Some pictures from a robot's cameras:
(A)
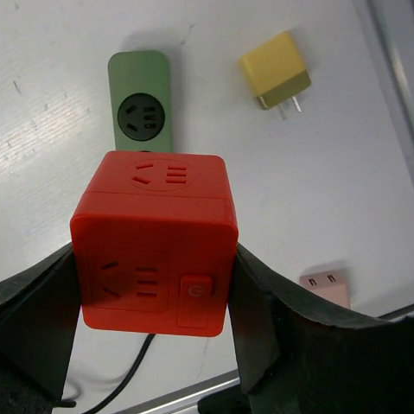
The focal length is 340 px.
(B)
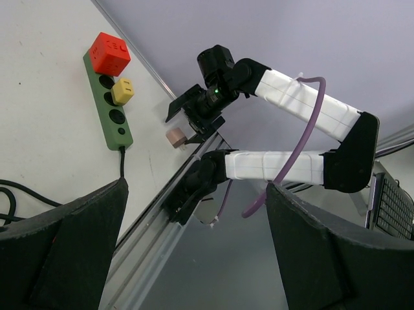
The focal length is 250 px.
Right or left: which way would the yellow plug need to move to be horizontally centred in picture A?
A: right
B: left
B
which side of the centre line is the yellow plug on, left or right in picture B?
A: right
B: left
B
